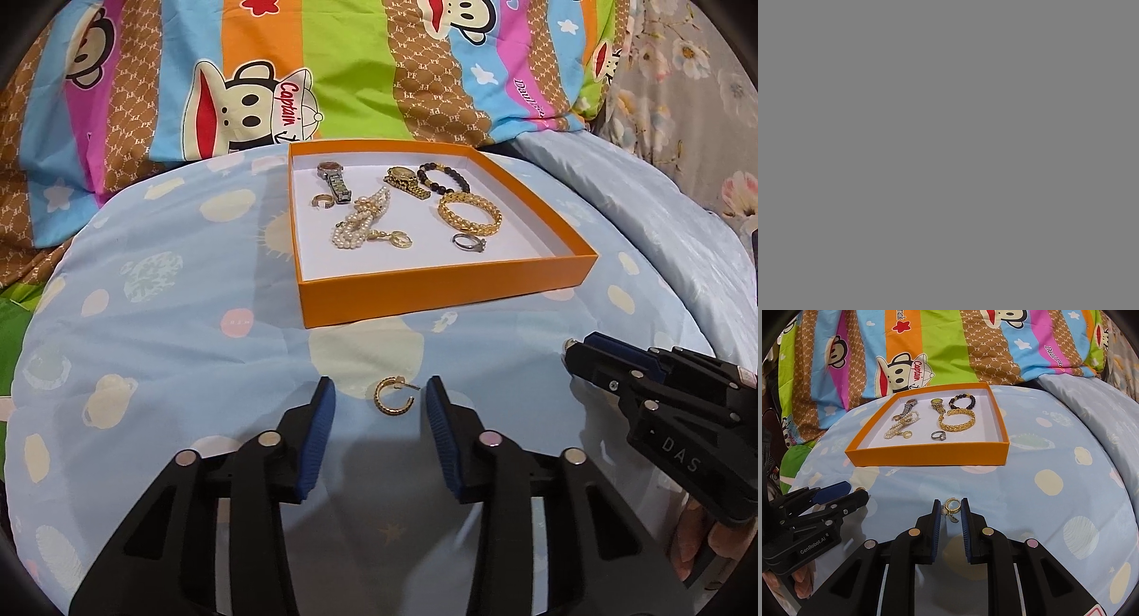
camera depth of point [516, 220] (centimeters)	24.1
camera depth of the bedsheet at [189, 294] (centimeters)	15.0
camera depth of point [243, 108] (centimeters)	30.1
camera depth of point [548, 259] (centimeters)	15.4
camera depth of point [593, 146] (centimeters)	52.7
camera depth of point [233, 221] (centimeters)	19.8
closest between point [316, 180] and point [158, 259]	point [158, 259]
